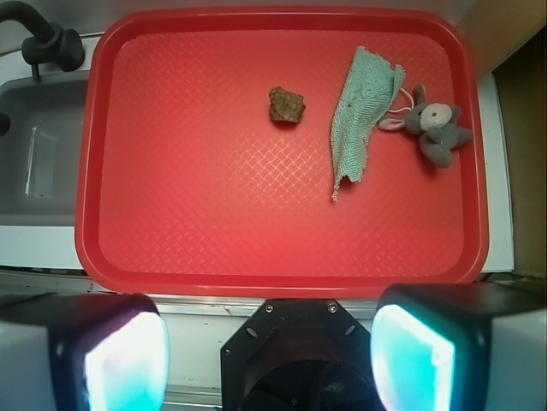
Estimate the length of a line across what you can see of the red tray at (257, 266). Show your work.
Actual size ≈ 39.7 cm
Edges: (82, 153), (482, 153)
Apparent size = 482 - 82 = 400 px
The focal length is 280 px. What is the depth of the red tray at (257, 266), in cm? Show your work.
Depth = focal length * actual size / apparent size = 280 * 39.7 / 400 = 27.8 cm
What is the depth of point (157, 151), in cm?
28.8
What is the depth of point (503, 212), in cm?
27.5
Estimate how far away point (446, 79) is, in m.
0.278
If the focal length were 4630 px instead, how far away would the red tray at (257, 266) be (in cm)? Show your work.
Depth = focal length * actual size / apparent size = 4630 * 39.7 / 400 = 459.5 cm
